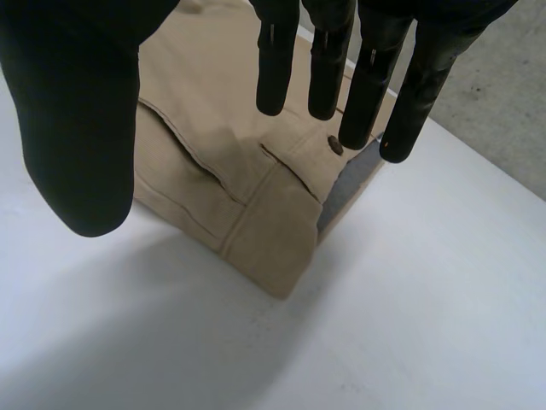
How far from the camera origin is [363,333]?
0.179 metres

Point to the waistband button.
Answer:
(337, 145)

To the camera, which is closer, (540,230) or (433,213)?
(433,213)

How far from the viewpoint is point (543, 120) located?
505 millimetres

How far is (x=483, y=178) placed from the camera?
18.56 inches

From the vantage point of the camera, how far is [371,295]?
20.1 centimetres

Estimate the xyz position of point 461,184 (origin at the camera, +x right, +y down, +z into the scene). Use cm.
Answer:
(23.4, -2.1, 40.9)

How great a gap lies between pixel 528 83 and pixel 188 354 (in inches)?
24.02

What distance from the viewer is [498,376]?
0.199 metres

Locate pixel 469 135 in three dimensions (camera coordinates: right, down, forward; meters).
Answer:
(0.342, -0.114, 0.571)

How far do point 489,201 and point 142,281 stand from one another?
16.66 inches

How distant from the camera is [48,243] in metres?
0.153

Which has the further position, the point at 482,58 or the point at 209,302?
the point at 482,58

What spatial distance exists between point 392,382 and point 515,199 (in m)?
0.429

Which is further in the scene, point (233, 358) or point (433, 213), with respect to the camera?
point (433, 213)

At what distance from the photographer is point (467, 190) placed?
1.330 feet

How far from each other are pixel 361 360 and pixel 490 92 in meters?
0.544

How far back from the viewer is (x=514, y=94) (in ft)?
1.698
